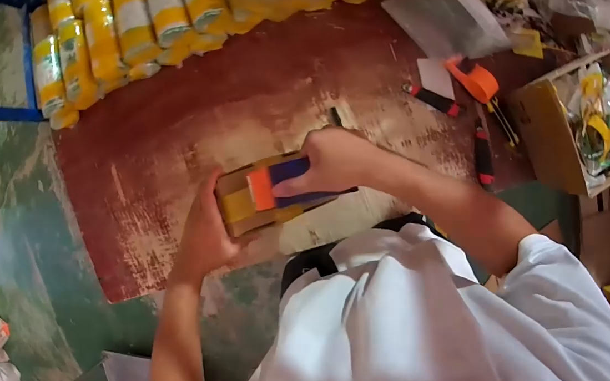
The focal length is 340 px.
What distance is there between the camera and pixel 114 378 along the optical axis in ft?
5.574

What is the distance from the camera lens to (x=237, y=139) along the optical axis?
0.833 metres

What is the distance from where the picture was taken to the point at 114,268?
91.5 centimetres

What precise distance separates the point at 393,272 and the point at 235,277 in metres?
1.390

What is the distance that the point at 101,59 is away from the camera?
0.669m

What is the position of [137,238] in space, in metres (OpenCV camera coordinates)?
(-0.481, 0.129, 0.891)

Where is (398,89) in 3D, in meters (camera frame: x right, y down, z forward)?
(0.227, -0.246, 0.778)

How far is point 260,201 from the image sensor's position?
18.80 inches

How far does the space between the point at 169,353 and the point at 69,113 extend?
0.777 meters

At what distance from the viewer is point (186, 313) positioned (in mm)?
449

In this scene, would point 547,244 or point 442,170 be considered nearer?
point 547,244

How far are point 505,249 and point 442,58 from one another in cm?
55.2

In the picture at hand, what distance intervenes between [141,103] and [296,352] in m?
0.809

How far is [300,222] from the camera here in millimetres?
816

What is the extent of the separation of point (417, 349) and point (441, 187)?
0.622ft

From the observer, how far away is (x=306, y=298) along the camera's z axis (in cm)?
42.0

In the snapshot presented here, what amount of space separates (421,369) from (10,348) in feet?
11.709

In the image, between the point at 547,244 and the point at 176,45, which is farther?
the point at 176,45

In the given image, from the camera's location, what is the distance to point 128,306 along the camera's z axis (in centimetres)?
163.8

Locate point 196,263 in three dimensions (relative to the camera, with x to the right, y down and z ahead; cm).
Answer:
(-15.9, 10.6, 47.5)
